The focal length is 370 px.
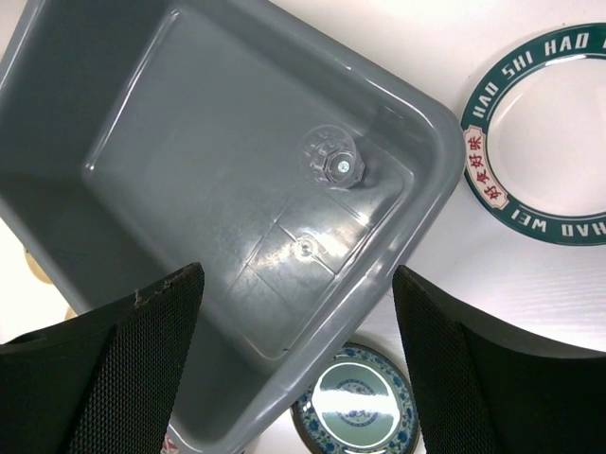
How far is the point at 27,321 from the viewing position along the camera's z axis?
0.646 m

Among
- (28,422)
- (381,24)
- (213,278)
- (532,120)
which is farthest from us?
(213,278)

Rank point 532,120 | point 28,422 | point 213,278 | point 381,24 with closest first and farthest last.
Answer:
point 28,422 → point 532,120 → point 381,24 → point 213,278

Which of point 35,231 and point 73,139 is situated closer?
point 35,231

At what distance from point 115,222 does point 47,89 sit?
0.638 feet

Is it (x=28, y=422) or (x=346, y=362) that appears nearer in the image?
(x=28, y=422)

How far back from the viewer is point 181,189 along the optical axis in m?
0.518

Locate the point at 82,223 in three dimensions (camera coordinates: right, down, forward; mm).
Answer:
(-302, -1, 487)

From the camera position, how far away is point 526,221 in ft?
1.153

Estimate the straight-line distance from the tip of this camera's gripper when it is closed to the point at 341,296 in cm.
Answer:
14.1

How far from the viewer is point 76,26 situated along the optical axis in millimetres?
467

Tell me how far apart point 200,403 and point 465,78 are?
421mm

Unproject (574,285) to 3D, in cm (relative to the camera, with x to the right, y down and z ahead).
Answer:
(24.9, 5.8, 34.8)

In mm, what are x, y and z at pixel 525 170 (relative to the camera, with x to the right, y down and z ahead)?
(211, -53, 363)

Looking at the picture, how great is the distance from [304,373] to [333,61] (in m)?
0.247

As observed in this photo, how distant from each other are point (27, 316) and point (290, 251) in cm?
52.6

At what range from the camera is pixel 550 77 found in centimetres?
35.2

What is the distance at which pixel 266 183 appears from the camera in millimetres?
469

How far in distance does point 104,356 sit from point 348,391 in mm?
395

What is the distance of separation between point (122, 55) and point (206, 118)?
0.538 ft

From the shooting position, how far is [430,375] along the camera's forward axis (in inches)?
3.99

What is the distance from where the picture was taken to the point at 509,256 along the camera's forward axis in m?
0.369

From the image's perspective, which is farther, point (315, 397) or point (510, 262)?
point (315, 397)

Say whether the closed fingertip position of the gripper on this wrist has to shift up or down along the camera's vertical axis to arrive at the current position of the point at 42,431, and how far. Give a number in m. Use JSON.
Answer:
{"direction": "down", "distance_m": 0.017}

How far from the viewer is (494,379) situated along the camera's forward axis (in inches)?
2.61

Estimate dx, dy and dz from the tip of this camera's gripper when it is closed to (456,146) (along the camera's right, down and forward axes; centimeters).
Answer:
(10.6, -7.3, 10.7)

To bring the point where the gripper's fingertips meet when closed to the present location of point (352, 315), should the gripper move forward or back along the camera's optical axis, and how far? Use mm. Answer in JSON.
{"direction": "forward", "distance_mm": 131}
